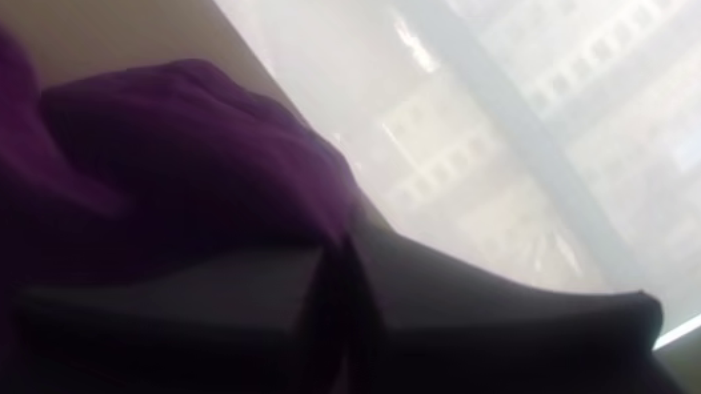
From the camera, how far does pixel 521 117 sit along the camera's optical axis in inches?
28.03

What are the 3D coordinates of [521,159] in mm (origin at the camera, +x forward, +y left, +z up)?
(740, -291, 57)

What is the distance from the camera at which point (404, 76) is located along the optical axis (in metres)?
0.768

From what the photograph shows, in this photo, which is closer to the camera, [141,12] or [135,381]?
[135,381]

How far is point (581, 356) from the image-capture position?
0.134 ft

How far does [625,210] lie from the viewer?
27.13 inches

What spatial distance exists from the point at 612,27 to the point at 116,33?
0.696m

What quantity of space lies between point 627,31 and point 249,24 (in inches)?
27.44

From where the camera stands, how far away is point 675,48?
1.809 ft

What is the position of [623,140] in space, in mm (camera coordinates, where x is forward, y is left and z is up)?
(648, -444, 73)

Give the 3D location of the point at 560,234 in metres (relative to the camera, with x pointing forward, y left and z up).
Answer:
(0.760, -0.372, -0.080)

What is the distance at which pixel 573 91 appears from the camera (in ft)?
2.152

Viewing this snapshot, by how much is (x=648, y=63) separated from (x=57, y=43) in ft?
2.630

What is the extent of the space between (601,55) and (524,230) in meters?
0.336

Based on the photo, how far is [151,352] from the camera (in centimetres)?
3.9

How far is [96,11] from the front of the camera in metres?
0.447

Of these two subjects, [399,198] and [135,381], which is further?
[399,198]

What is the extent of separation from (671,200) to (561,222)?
0.204 meters

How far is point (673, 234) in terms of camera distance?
661 millimetres

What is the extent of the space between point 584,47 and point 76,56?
0.697 metres

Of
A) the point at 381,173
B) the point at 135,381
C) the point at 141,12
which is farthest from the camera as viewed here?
the point at 381,173

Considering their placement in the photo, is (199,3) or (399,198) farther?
(399,198)

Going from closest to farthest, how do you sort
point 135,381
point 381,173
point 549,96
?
point 135,381, point 549,96, point 381,173
